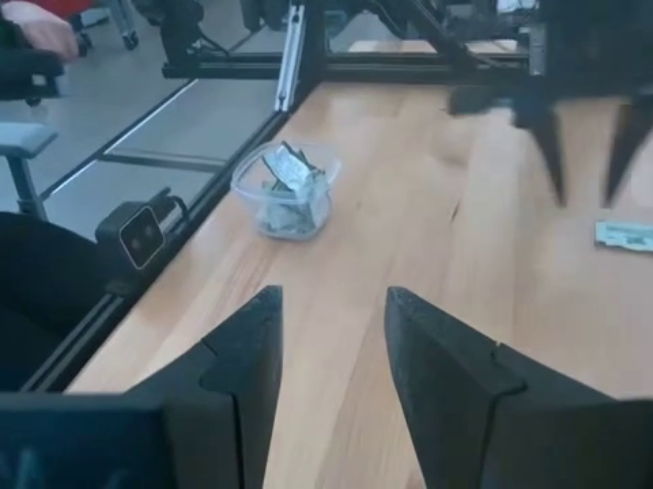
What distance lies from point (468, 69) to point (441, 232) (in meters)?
0.336

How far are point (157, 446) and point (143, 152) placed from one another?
96.78 inches

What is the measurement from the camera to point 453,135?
521 millimetres

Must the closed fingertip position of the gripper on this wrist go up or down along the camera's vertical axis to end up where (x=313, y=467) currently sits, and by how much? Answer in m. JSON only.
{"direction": "down", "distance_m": 0.107}

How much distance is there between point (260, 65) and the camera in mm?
714

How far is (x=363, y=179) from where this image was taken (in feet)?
1.532

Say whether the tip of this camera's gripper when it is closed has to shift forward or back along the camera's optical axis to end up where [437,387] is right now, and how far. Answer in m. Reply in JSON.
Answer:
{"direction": "back", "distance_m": 0.030}

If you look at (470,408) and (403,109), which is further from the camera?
(403,109)

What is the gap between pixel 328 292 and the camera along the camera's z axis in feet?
1.141

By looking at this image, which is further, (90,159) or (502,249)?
(90,159)

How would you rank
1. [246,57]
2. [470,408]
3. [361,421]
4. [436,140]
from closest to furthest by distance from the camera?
[470,408]
[361,421]
[436,140]
[246,57]

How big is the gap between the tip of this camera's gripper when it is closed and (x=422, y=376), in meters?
0.030

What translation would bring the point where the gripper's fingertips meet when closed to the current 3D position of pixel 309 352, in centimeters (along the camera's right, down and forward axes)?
(-1.4, 5.7, 19.5)

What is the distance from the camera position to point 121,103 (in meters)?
2.841

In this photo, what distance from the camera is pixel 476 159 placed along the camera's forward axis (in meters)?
0.478

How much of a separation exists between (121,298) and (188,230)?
9.7 cm

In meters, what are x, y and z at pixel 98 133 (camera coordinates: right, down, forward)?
(-1.348, -0.656, 2.490)

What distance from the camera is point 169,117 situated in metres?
2.579

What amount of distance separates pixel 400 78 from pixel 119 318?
50.9 cm

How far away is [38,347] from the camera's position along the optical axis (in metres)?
0.648

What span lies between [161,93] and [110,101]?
35.1 centimetres

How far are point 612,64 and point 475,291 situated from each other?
0.166m

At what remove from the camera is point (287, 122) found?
59.0cm

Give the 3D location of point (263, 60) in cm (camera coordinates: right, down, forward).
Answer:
(-10.5, -30.4, 71.8)

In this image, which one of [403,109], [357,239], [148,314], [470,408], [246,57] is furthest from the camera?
[246,57]

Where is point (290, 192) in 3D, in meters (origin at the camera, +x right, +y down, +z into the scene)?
(-0.031, -0.044, 0.371)

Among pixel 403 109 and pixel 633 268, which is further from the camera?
pixel 403 109
